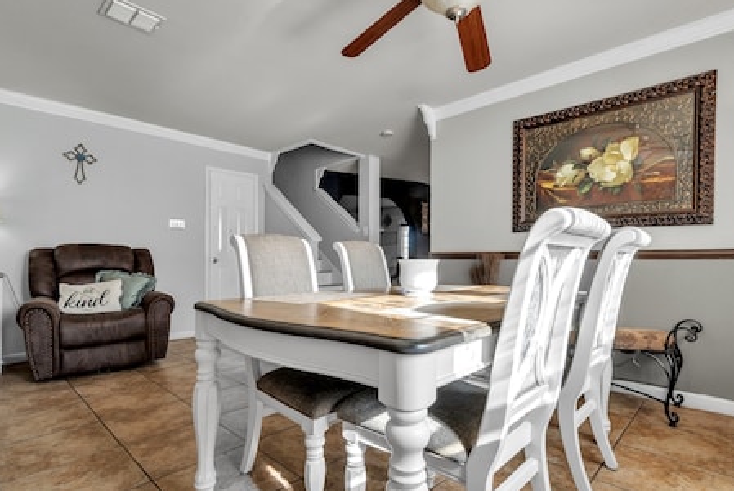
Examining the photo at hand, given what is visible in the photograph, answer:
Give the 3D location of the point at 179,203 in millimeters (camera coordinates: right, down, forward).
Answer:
(-2181, -469, 4437)

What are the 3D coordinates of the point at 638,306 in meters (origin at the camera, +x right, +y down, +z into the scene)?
(1.87, 0.43, 2.61)

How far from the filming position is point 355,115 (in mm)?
3908

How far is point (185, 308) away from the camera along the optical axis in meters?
4.40

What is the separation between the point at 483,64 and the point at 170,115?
3.18m

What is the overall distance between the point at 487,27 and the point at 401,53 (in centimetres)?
60

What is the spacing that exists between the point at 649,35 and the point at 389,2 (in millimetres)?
1740

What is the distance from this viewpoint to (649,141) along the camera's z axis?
2.57m

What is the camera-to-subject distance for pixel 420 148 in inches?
194

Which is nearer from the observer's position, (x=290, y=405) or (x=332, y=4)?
(x=290, y=405)

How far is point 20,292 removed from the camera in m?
3.40

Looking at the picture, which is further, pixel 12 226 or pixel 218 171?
pixel 218 171

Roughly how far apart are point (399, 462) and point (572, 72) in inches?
123

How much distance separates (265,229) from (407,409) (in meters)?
4.84

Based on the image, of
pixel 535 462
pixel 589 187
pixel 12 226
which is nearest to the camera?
pixel 535 462

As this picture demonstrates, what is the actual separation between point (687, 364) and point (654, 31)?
2.12m

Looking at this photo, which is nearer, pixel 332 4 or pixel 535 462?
pixel 535 462

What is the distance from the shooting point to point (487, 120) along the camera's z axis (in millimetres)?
3421

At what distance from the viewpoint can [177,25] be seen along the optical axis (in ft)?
7.95

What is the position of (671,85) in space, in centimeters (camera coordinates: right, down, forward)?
(196, -102, 251)

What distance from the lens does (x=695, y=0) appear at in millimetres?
2220

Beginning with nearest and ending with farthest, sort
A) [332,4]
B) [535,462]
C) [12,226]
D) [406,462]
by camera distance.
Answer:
1. [406,462]
2. [535,462]
3. [332,4]
4. [12,226]

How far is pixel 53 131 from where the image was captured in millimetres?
3614
